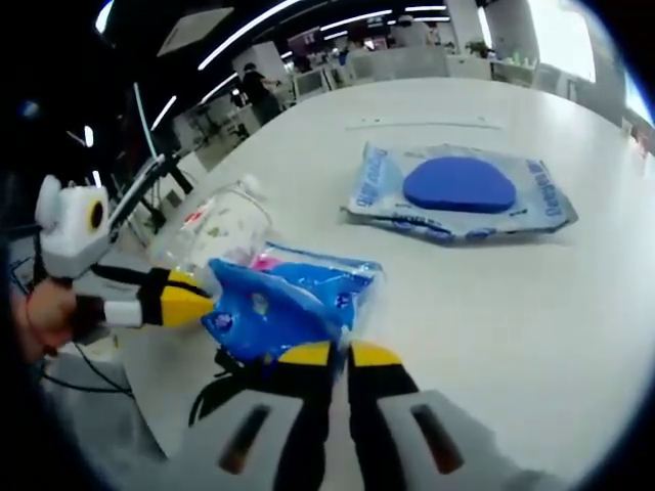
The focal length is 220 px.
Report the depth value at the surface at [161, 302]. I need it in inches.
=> 4.6 inches.
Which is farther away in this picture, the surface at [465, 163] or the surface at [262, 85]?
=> The surface at [262, 85].
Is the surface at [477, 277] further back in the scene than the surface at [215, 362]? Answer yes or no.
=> No.
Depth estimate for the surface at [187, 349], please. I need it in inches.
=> 6.5 inches.
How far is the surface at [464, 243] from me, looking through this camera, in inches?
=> 5.7 inches.
